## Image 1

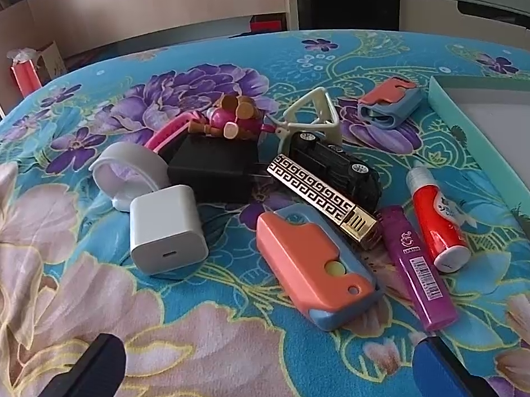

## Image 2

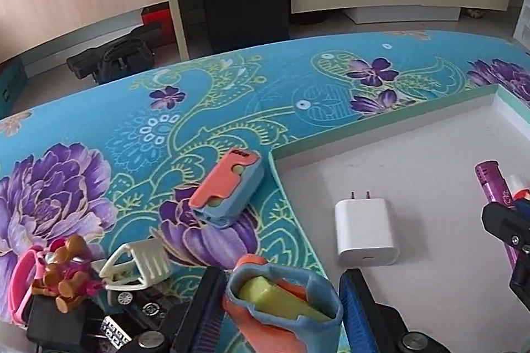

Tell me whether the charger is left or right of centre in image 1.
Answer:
Left.
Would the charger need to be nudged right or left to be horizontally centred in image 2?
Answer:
Left.
